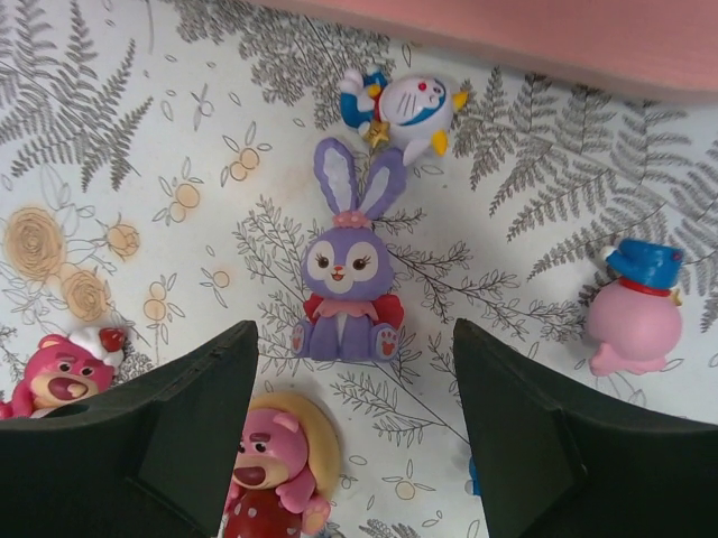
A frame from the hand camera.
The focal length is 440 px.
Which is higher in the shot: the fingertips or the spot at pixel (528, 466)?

In the shot, the fingertips appear higher than the spot at pixel (528, 466).

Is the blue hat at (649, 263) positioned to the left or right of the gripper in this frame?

Right, no doubt.

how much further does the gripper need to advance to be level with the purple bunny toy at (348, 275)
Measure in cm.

Estimated 2.8cm.

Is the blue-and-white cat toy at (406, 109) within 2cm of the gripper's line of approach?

no

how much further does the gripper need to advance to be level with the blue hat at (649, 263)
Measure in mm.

Still 19mm.

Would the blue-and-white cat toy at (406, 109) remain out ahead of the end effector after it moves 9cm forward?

no

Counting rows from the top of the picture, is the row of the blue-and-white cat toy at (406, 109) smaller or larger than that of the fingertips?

The row number is smaller for the blue-and-white cat toy at (406, 109).

